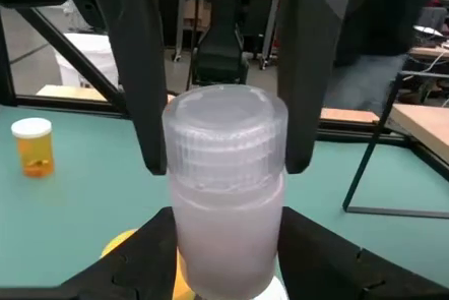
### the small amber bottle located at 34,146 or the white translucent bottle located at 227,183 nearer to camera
white translucent bottle

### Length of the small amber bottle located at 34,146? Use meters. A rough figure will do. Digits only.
0.07

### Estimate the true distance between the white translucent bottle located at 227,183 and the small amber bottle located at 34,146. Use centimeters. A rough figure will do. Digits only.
38

